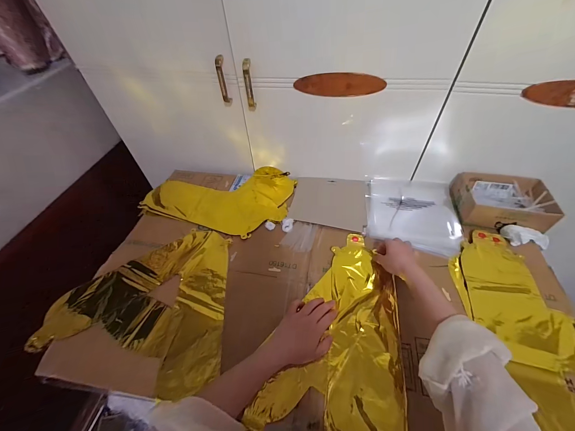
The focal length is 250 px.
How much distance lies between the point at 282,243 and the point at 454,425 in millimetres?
423

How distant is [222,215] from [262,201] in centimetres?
11.9

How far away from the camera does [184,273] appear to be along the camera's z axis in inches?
22.84

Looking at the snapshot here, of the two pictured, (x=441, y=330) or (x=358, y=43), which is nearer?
(x=441, y=330)

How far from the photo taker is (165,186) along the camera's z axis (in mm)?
780

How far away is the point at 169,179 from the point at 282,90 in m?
0.447

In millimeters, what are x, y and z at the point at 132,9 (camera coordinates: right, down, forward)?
(-458, -608, 752)

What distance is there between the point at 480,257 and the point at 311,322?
41.4 cm

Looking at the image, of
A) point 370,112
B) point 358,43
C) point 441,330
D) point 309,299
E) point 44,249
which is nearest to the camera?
point 441,330

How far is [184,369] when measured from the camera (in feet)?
1.523

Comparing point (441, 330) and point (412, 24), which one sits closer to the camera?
point (441, 330)

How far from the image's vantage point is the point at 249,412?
41.6cm

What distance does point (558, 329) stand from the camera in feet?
1.536

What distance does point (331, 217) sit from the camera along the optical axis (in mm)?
655

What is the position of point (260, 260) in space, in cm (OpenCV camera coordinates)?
(-6.2, 10.4, 59.0)

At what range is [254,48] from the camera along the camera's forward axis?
56.1cm

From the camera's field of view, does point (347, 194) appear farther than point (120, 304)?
Yes

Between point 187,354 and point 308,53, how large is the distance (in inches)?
27.32

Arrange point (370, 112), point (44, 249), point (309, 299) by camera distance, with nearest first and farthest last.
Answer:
point (309, 299) → point (370, 112) → point (44, 249)

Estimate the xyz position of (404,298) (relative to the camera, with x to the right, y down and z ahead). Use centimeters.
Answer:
(23.8, 16.8, 51.6)

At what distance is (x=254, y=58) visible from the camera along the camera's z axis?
1.869ft

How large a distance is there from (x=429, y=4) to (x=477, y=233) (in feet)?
1.678

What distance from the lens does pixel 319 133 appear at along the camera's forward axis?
27.39 inches
